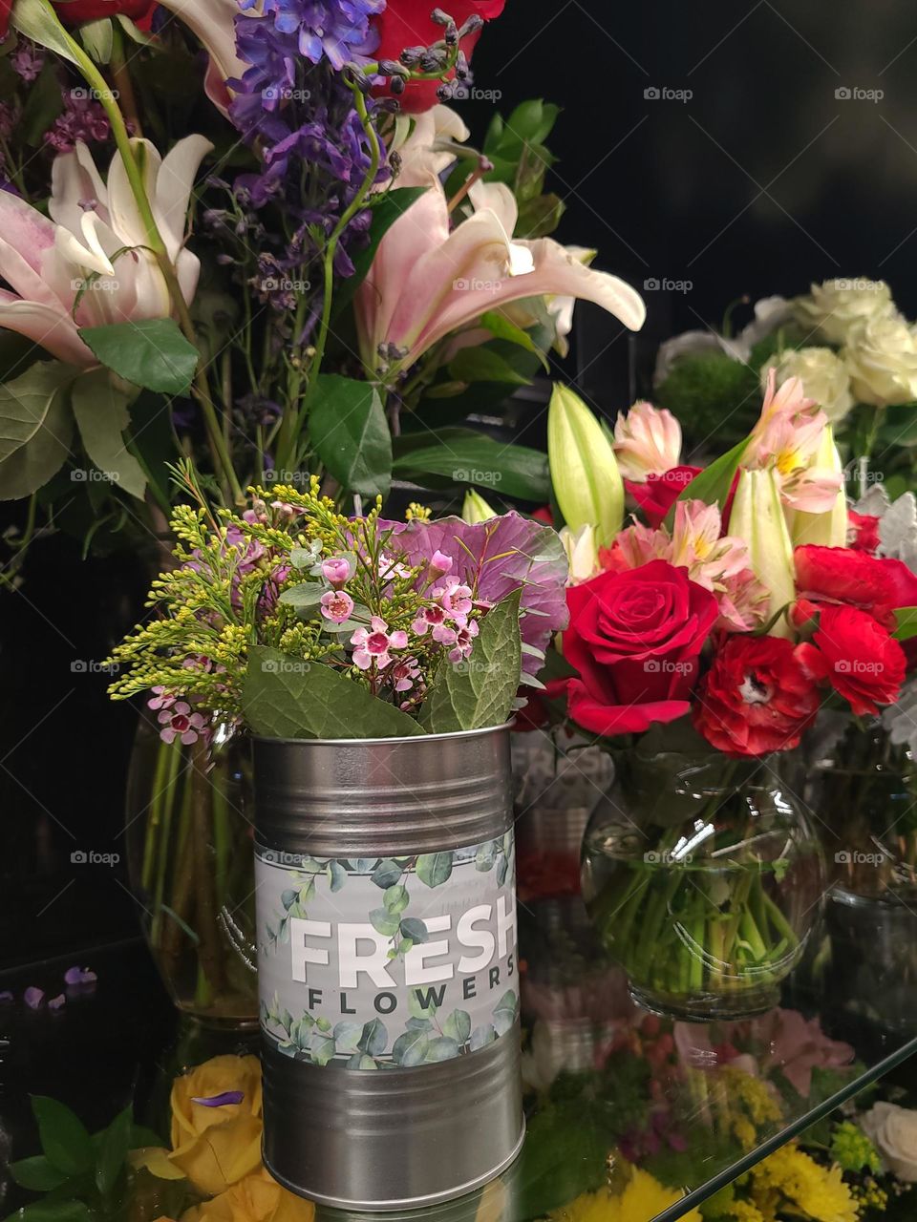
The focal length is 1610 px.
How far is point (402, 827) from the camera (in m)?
0.63
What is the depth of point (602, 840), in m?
0.81
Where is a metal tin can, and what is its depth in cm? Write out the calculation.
Pixel: (387, 965)
Edge pixels: (387, 738), (390, 1208)
Span in the image = √((390 - 387)² + (1208 - 738)²) = 470 px
Real span ≈ 18.4 cm
Depth = focal length × real span / span in the image = 1610 × 18.4 / 470 = 63.0 cm
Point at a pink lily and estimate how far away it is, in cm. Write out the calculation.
Pixel: (466, 275)
Edge pixels: (361, 284), (628, 284)
Span in the image = 628 - 361 = 267 px
Real span ≈ 13.1 cm
Depth = focal length × real span / span in the image = 1610 × 13.1 / 267 = 79.0 cm
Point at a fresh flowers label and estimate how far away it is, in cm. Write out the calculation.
Pixel: (388, 954)
Edge pixels: (258, 968), (515, 941)
Span in the image = √((515 - 258)² + (968 - 941)²) = 258 px
Real span ≈ 10.1 cm
Depth = focal length × real span / span in the image = 1610 × 10.1 / 258 = 63.0 cm
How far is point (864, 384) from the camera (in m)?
1.03
